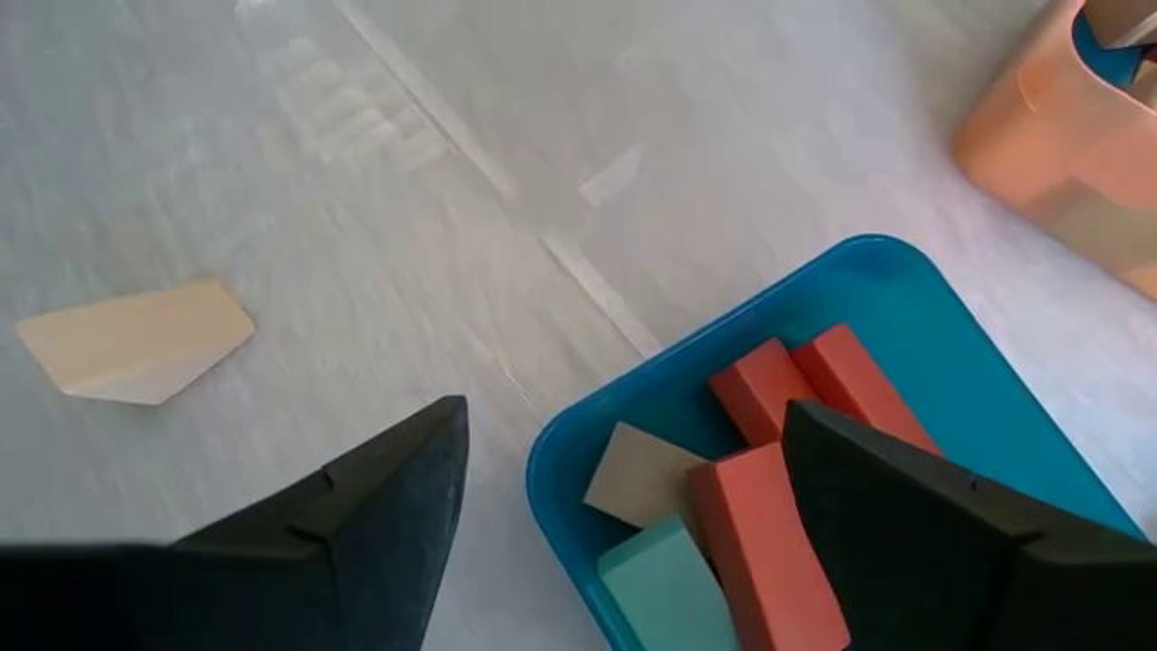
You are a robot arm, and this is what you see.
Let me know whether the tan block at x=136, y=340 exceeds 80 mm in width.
No
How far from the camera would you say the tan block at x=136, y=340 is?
189 mm
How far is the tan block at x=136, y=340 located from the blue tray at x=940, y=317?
247 mm
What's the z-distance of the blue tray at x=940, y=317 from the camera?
166 mm
